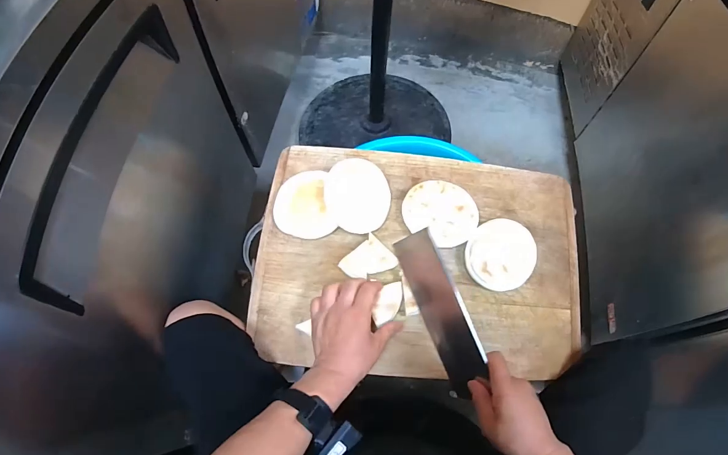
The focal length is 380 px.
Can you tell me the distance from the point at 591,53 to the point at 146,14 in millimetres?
1047

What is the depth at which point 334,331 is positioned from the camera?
0.42 m

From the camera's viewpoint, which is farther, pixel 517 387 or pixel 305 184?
pixel 305 184

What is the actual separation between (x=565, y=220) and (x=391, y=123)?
1.904 ft

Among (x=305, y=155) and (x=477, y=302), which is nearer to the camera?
(x=477, y=302)

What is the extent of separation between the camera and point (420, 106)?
3.525ft

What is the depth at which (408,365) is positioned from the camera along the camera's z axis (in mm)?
478

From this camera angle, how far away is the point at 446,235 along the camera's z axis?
522 mm

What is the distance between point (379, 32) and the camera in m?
0.71

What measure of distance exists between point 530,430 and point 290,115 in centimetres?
100.8

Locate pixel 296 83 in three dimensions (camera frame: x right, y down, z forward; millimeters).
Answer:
(-226, -456, 1142)

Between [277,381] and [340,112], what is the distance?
77.7 cm

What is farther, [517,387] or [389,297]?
[389,297]

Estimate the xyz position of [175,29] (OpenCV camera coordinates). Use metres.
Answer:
(-0.243, -0.244, 0.381)

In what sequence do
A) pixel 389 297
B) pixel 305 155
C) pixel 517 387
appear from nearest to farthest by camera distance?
pixel 517 387 → pixel 389 297 → pixel 305 155

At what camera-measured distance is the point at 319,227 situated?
53.1 centimetres

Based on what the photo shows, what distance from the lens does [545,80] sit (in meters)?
1.18

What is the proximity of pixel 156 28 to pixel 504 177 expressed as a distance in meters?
0.55

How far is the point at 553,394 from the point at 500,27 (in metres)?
1.11

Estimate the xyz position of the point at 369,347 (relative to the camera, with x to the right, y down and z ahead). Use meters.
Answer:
(0.004, 0.138, 0.425)

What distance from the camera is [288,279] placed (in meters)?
0.53

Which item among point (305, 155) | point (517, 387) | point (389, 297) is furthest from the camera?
point (305, 155)

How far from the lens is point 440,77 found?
1154mm
